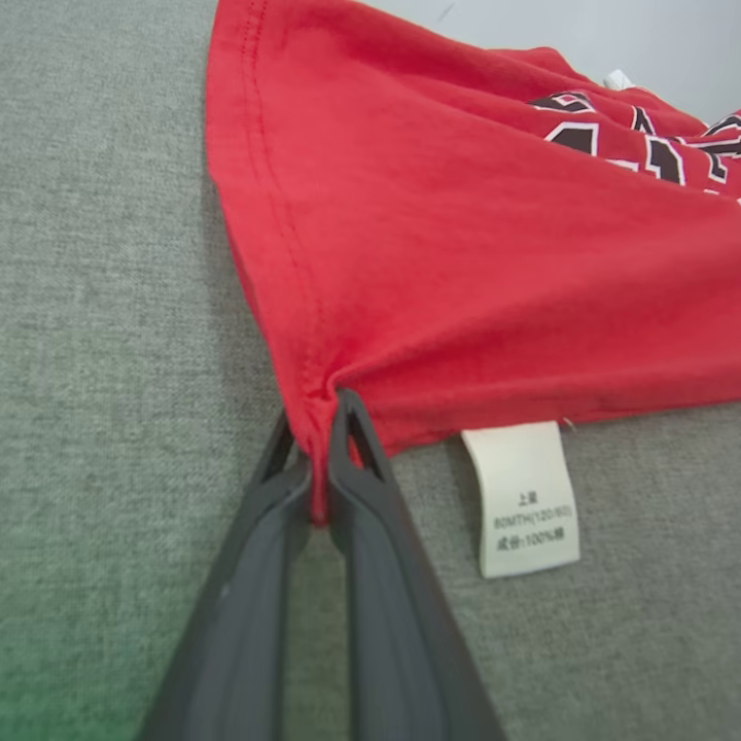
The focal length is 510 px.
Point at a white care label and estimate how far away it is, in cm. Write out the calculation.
Position in the image: (531, 518)
Opposite edges: (513, 426), (533, 570)
Apparent size = √((533 − 513)² + (570 − 426)²) = 145 px
True size ≈ 3.2 cm
Distance = focal length × true size / apparent size = 510 × 3.2 / 145 = 11.3 cm
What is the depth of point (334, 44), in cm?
20.7
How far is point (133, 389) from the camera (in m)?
0.105
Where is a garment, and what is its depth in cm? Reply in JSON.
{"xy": [531, 250], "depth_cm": 16.2}
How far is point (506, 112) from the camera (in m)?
0.213
